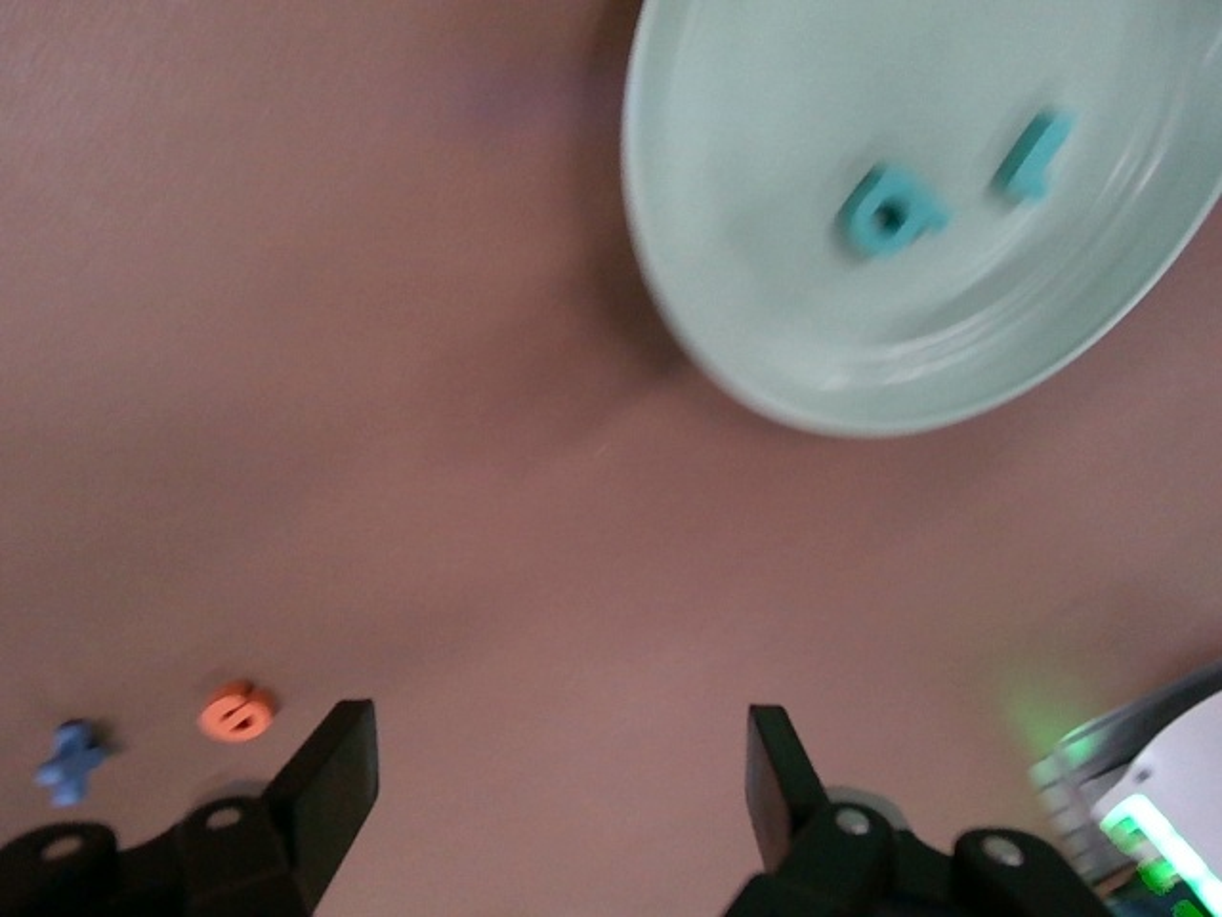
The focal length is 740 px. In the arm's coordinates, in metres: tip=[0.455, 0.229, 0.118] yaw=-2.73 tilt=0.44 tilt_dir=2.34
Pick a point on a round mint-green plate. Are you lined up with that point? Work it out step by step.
Round mint-green plate: at (766, 104)
Spot straight below the gripper: (525, 454)
Error right in the image ≈ 0.078 m
Error up in the image ≈ 0.116 m
Image right, in the arm's axes = (cos(yaw), sin(yaw)) = (cos(-2.73), sin(-2.73)) = (-0.916, -0.400)
Image up, in the arm's axes = (-sin(yaw), cos(yaw)) = (0.400, -0.916)
Move = error right · image right + error up · image up = 0.078 · (-0.916, -0.400) + 0.116 · (0.400, -0.916) = (-0.025, -0.137) m
Target = tip + move = (0.455, 0.229) + (-0.025, -0.137) = (0.430, 0.092) m
Length of the move = √((-0.025)² + (-0.137)²) = 0.139 m
Lined up (within 0.02 m)? 0.139 ≥ 0.02, so no
